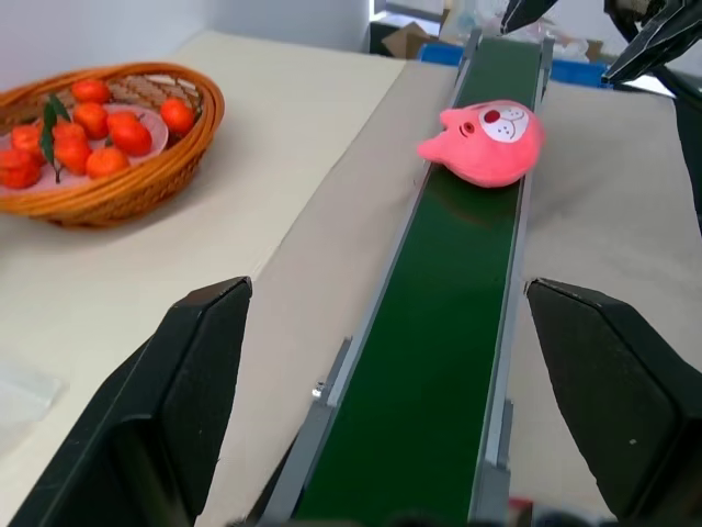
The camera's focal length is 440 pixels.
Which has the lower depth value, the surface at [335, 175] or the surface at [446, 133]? The surface at [446, 133]
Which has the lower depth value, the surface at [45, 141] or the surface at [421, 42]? The surface at [45, 141]
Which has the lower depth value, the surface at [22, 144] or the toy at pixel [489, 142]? The toy at pixel [489, 142]
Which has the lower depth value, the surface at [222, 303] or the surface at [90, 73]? The surface at [222, 303]
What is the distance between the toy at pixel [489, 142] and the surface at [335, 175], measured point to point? 18.6 cm
